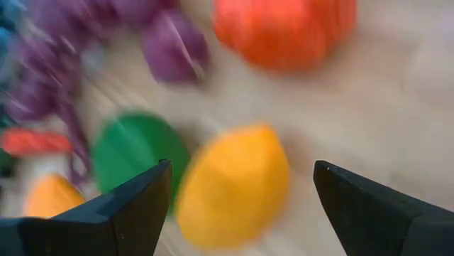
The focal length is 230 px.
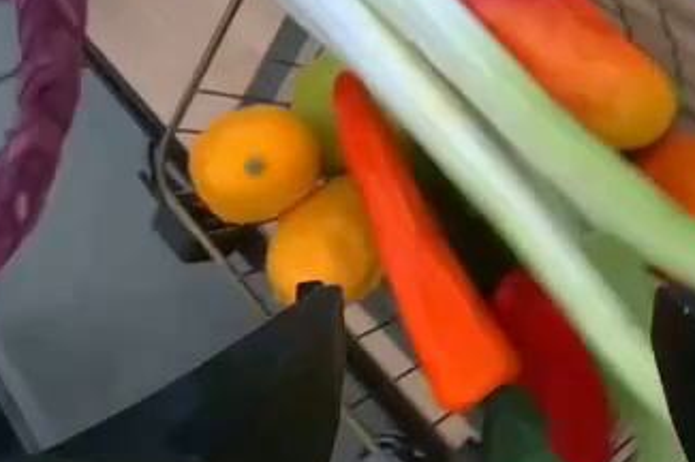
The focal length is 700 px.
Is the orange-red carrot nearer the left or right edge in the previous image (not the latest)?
left
